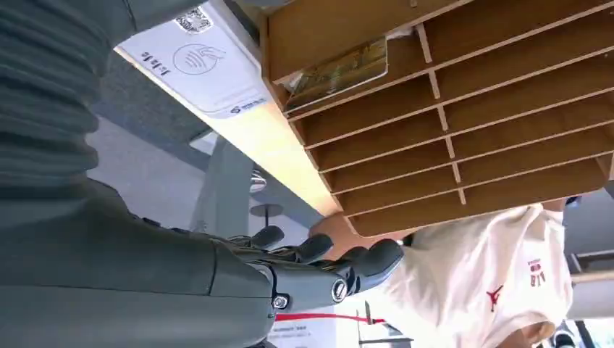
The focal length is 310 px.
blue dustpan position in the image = no blue dustpan in this image
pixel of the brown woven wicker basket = not in view
